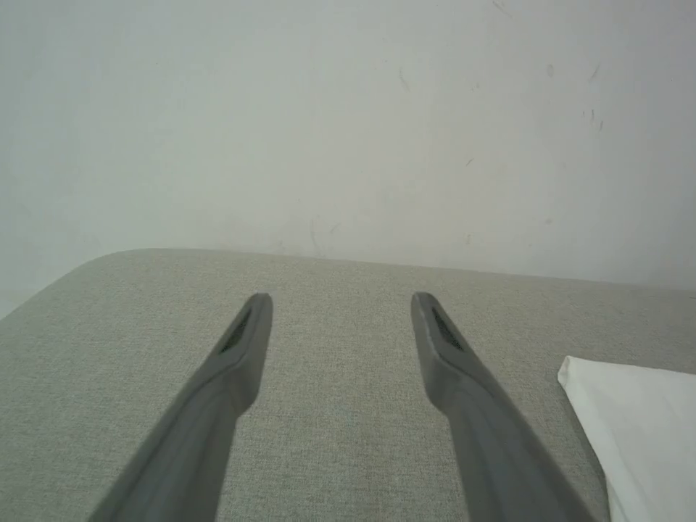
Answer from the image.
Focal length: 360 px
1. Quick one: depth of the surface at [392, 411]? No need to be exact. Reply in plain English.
Depth: 25 cm.
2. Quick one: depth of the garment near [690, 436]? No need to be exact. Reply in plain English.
Depth: 23 cm.
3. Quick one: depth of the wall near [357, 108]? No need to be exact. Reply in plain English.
Depth: 52 cm.
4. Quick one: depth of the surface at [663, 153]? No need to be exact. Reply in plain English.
Depth: 52 cm.
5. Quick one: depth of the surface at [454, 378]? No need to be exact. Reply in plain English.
Depth: 7 cm.
